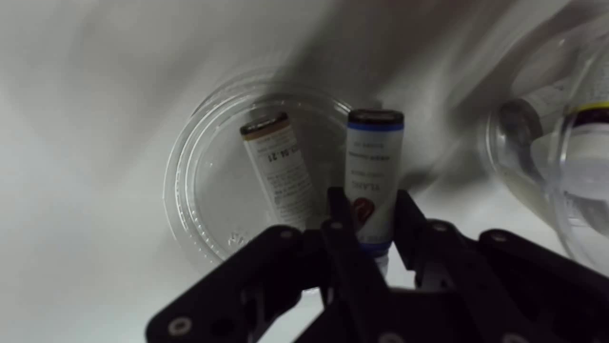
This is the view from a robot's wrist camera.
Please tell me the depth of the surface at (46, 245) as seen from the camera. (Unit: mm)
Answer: approx. 211 millimeters
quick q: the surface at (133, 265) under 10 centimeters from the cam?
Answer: no
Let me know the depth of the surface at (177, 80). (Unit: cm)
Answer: approx. 18.1 centimeters
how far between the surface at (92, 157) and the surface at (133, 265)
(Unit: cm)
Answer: approx. 6.8 centimeters
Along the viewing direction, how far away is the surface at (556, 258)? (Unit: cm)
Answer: approx. 11.0 centimeters
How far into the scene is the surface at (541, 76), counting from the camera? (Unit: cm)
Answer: approx. 16.9 centimeters
